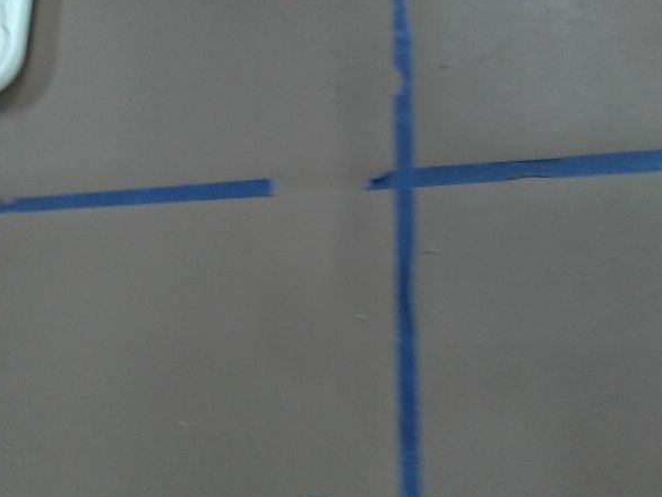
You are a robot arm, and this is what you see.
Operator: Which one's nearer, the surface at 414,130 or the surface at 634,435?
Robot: surface at 634,435
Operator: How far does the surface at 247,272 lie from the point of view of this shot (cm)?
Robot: 28.1
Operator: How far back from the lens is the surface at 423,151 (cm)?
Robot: 26.2
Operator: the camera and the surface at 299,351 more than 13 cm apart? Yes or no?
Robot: yes
